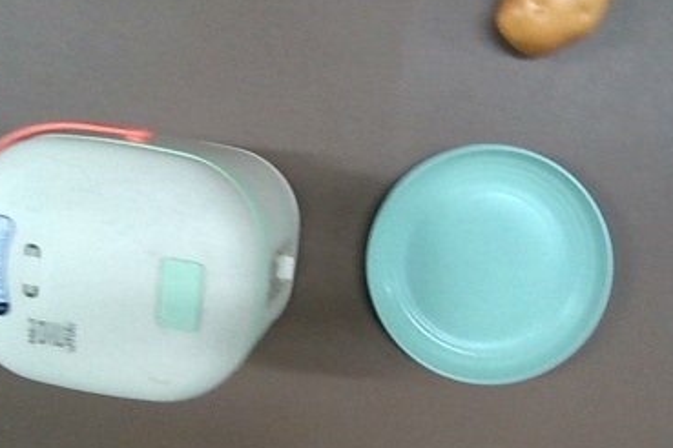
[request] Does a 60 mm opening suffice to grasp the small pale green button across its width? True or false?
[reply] True
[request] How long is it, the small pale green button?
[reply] close to 42 mm
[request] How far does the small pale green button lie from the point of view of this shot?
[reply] Estimated at 424 mm.
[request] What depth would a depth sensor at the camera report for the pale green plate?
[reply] That's 593 mm.
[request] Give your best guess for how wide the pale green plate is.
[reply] 200 mm wide.
